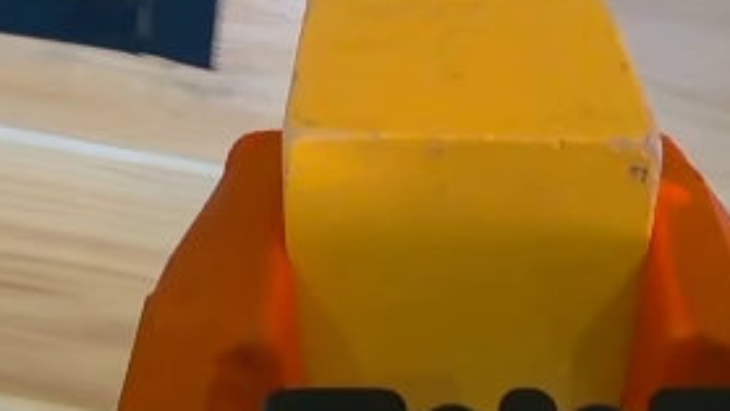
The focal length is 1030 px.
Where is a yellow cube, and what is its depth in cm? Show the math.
Location: (472, 145)
Endpoints: (287, 192), (653, 201)
Apparent size = sqrt((653 - 287)^2 + (201 - 192)^2) = 366 px
Real size ≈ 4.0 cm
Distance from the camera = focal length * real size / apparent size = 1030 * 4.0 / 366 = 11.3 cm
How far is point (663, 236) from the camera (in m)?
0.12
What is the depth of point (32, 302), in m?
0.31
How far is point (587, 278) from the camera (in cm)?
11.6
